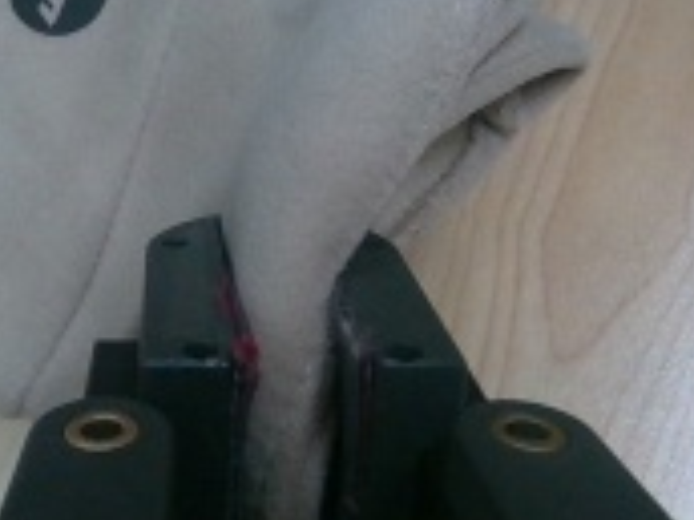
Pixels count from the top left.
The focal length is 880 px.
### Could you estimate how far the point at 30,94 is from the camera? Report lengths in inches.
4.8 inches

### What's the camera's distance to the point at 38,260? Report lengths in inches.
4.4 inches

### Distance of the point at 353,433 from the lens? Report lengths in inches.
3.2 inches

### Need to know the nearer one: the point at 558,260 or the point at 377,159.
the point at 377,159

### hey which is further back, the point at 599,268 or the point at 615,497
the point at 599,268

